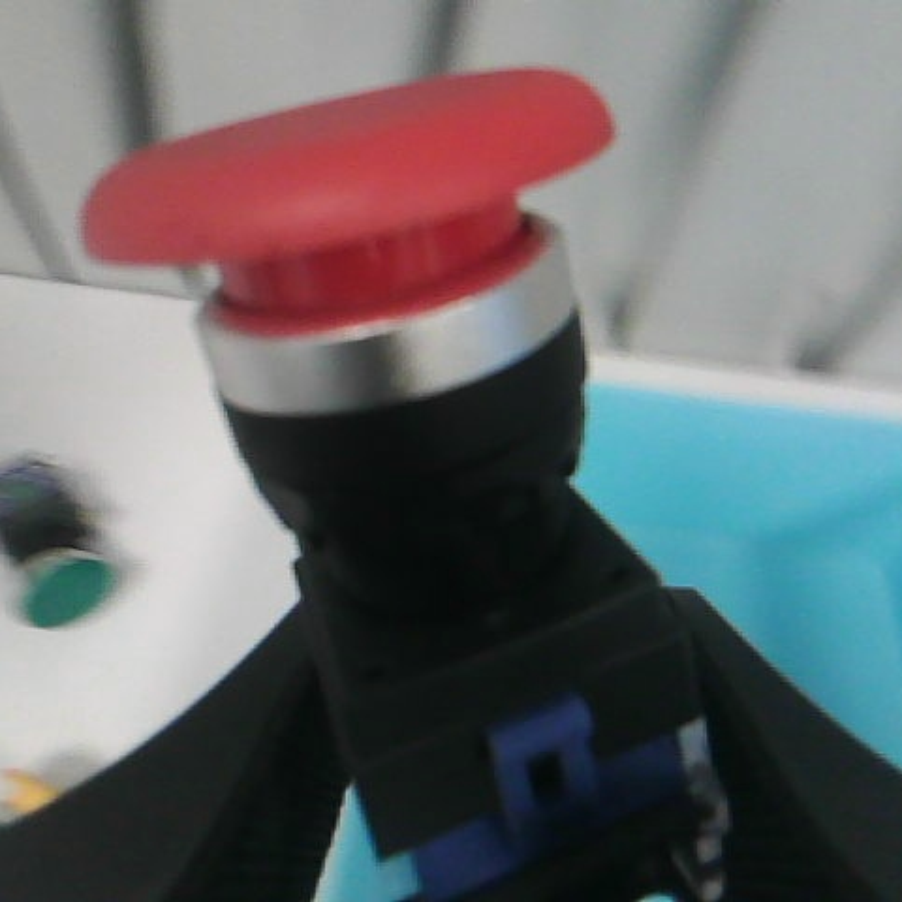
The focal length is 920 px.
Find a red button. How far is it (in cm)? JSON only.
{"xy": [356, 207], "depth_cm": 7.0}
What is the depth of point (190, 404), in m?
0.488
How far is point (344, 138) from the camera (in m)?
0.072
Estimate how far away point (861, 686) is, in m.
0.416
